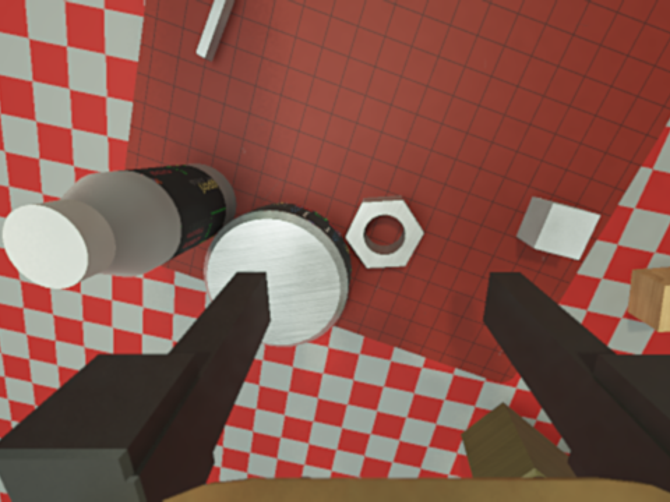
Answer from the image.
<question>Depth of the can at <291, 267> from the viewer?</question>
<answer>7.5 inches.</answer>
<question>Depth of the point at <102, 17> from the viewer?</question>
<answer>7.8 inches.</answer>
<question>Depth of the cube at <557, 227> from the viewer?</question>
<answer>6.8 inches.</answer>
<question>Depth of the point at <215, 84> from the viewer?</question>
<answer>7.9 inches.</answer>
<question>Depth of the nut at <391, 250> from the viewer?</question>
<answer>7.9 inches.</answer>
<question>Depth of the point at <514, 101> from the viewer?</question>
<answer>7.1 inches.</answer>
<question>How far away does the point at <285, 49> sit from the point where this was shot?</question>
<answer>7.4 inches.</answer>
